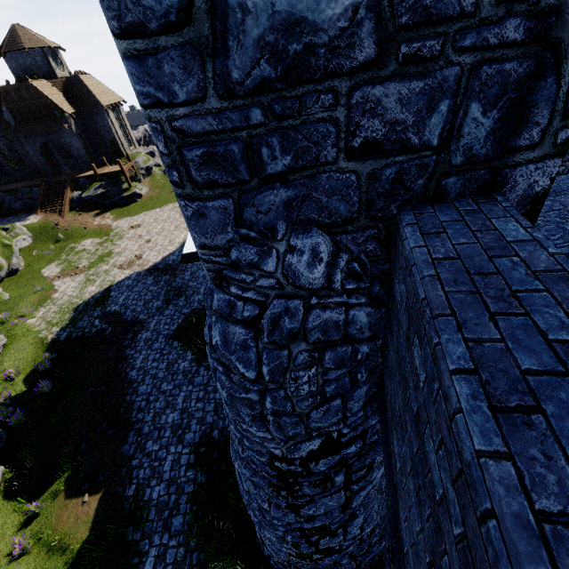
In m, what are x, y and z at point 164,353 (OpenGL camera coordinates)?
(-6.64, -3.80, -15.69)

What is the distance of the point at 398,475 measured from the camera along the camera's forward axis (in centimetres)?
278

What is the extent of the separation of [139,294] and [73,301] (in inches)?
191

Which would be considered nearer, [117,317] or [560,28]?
[560,28]

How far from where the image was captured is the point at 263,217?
2711 mm

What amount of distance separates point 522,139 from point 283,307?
2539mm

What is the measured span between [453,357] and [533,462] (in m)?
0.49

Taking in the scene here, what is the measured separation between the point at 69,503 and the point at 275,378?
13.1 meters

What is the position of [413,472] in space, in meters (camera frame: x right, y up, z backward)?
(0.97, -1.41, -2.13)

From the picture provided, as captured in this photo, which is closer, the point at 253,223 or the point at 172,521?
the point at 253,223

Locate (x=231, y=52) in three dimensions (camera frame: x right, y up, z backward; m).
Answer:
(-0.36, 1.59, -1.95)

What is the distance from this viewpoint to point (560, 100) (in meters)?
2.17

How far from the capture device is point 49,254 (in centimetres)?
2672

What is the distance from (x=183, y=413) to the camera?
502 inches

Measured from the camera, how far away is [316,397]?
351 cm

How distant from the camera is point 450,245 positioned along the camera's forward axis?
220cm

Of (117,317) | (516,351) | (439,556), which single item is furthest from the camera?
(117,317)

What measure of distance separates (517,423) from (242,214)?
2.37 m

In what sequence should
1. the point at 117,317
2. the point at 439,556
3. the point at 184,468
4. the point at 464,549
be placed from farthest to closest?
1. the point at 117,317
2. the point at 184,468
3. the point at 439,556
4. the point at 464,549

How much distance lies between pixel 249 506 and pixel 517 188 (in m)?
7.47

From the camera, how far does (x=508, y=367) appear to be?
1368 millimetres

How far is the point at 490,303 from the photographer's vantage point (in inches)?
66.7

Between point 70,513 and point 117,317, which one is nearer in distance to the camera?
point 70,513
